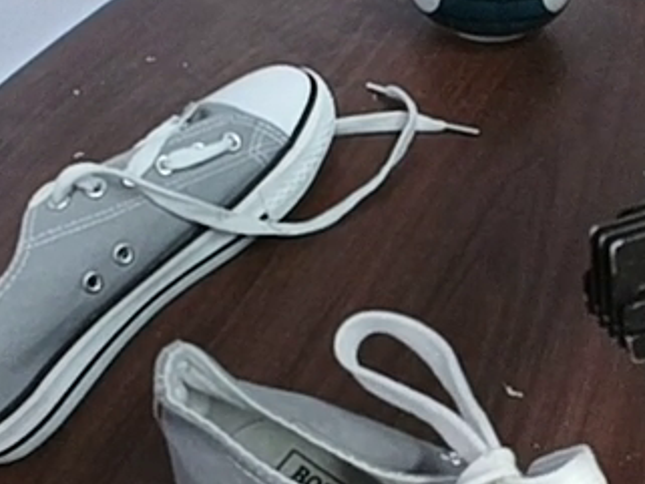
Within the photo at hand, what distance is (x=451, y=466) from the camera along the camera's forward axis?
16.8 cm

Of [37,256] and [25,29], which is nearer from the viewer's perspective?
[37,256]

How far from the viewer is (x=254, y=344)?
0.28 meters

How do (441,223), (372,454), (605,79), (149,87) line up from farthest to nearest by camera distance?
(149,87)
(605,79)
(441,223)
(372,454)

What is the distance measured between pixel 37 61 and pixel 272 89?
0.991ft

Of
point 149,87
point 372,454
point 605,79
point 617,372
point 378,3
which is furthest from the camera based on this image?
point 378,3

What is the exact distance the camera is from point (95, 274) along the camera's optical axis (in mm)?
257

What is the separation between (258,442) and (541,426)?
11.1cm

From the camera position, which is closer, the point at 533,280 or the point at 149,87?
the point at 533,280

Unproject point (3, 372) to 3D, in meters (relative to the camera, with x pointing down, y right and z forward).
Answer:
(0.046, -0.121, 0.233)

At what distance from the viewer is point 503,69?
0.41 metres

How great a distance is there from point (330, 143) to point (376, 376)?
17.5 cm

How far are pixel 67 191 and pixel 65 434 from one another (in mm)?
100

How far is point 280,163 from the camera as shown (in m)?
0.31

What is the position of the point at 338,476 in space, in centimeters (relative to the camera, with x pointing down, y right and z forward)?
(6.3, 0.4, 17.4)

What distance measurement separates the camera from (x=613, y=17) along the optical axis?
17.54 inches

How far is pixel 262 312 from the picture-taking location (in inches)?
11.41

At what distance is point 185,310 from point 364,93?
18.1 cm

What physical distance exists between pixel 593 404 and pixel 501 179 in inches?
5.27

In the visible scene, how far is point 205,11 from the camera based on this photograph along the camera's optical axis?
0.53 m

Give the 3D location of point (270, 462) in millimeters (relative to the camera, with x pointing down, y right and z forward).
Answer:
(60, -15, 178)

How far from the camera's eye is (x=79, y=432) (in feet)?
0.85

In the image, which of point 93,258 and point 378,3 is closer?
point 93,258
